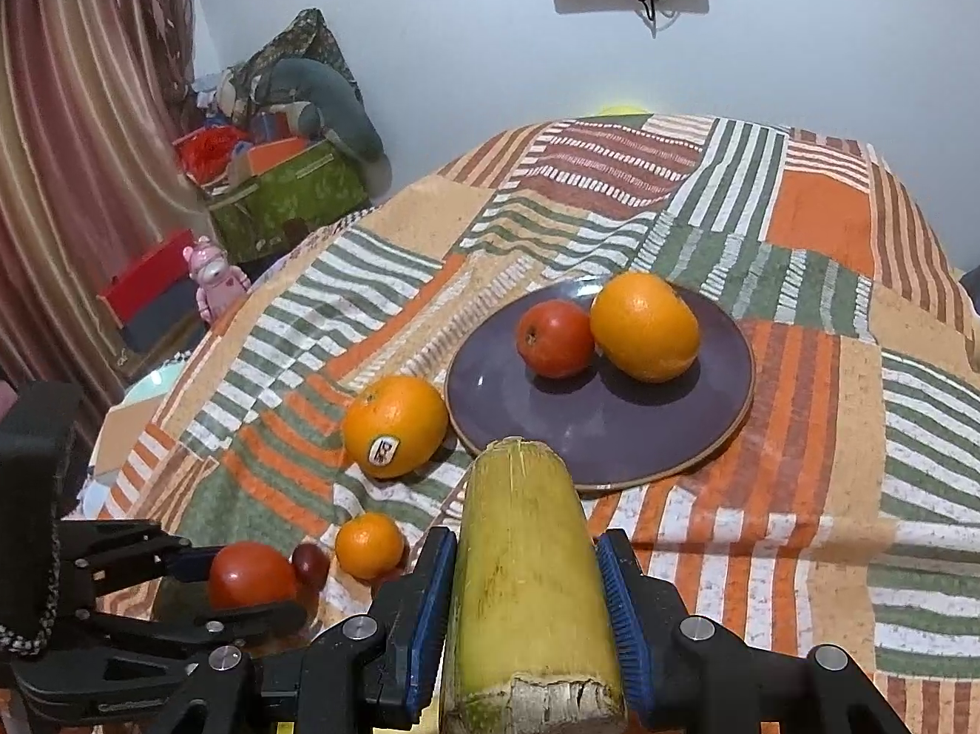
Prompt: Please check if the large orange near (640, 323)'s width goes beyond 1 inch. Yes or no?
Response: Yes

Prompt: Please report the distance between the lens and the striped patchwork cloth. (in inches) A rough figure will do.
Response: ~7 inches

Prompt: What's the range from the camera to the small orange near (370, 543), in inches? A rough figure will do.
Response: ~8 inches

